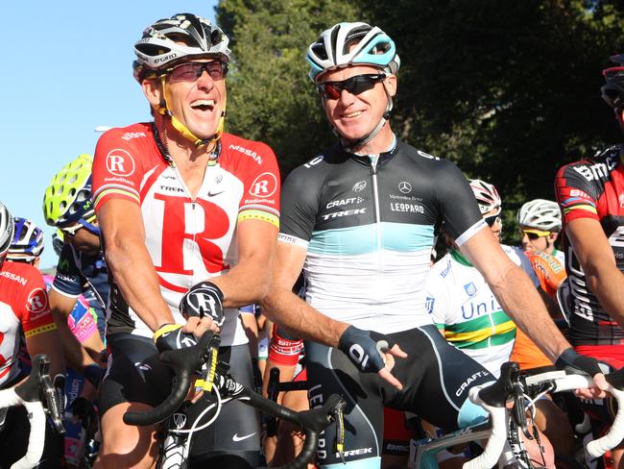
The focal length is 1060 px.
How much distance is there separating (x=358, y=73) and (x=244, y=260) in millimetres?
1486

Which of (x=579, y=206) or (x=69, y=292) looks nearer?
(x=579, y=206)

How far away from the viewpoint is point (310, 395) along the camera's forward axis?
548cm

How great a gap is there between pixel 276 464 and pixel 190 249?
112 inches

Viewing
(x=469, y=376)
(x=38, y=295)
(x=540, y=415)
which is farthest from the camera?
(x=540, y=415)

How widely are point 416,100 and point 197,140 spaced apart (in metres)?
22.0

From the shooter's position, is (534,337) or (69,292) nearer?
(534,337)

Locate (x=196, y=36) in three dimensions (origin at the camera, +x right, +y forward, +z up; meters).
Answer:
(-0.57, 5.19, 0.97)

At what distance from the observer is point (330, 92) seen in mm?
5820

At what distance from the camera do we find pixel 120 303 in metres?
5.05

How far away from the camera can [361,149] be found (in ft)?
18.9

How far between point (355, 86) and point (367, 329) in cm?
133

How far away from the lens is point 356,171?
18.7ft

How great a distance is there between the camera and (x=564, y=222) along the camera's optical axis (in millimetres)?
6156

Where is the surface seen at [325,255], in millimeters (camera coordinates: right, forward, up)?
(74, 5609, -110)

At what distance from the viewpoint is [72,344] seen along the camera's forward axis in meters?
7.92

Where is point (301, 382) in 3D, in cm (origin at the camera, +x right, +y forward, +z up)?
(-7, 715, -100)

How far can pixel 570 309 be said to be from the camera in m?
6.43

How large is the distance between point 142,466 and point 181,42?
2045 mm

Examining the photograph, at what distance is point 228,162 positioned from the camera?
17.3 feet

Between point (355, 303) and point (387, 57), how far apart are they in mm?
1381

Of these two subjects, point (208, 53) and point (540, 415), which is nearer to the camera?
point (208, 53)

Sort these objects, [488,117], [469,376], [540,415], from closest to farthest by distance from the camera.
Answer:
1. [469,376]
2. [540,415]
3. [488,117]
